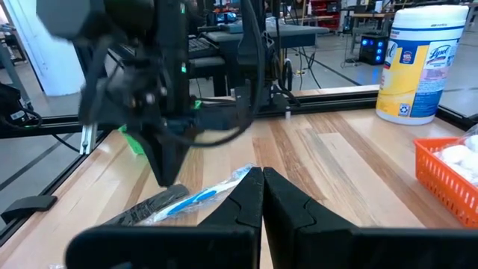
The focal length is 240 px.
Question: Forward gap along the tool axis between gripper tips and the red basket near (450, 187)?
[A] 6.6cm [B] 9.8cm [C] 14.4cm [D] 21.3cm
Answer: [C]

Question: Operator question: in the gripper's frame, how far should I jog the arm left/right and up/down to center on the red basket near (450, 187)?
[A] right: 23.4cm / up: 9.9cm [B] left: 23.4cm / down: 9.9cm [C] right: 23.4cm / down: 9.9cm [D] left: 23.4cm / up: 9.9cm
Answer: [C]

